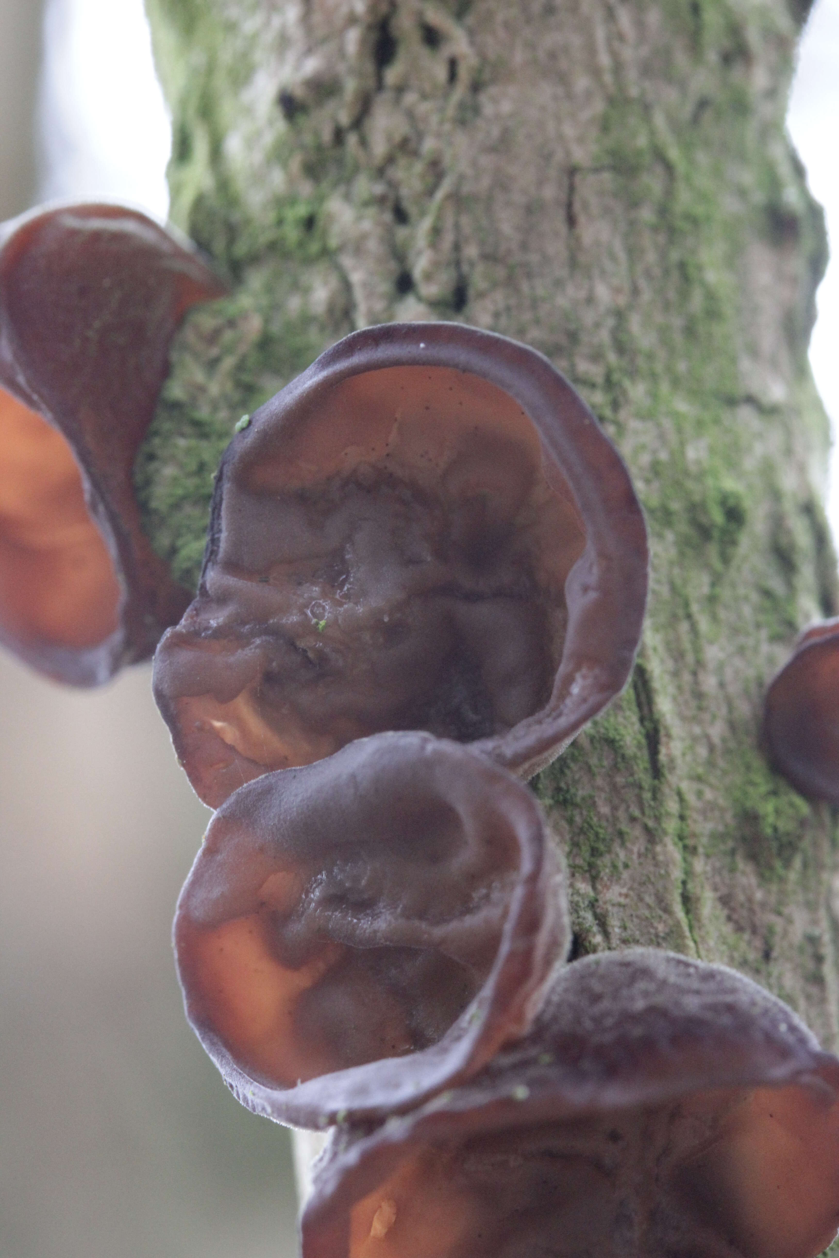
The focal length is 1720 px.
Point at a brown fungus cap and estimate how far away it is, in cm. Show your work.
Pixel: (408, 565)
Endpoints: (170, 727), (600, 429)
Size in pixels = sqrt((600 - 170)^2 + (727 - 429)^2) = 523 px
True size: about 5.2 cm
Distance from the camera = focal length * true size / size in pixels = 1720 * 5.2 / 523 = 17.1 cm
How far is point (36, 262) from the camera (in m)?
0.20
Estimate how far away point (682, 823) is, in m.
0.18
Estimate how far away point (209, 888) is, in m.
0.16
